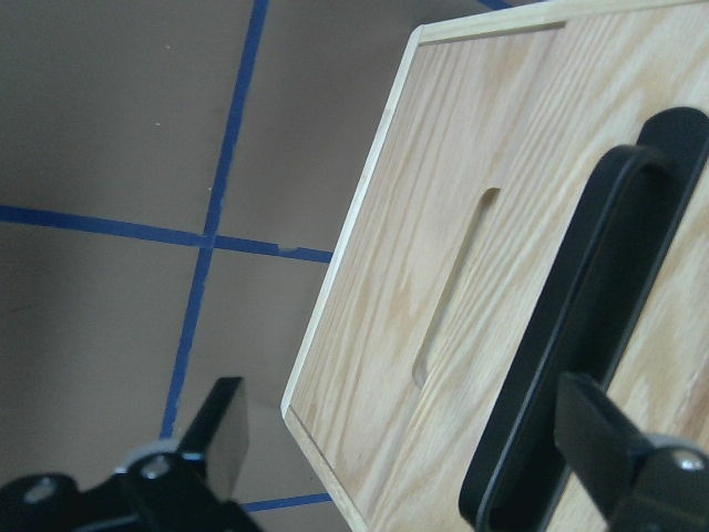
Q1. So how far is the point at (335, 161) from the handle @ (587, 333)? Measure in centimeters.
A1. 25.2 centimetres.

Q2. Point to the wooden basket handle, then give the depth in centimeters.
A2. Not found.

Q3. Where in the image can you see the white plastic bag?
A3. Not in this picture.

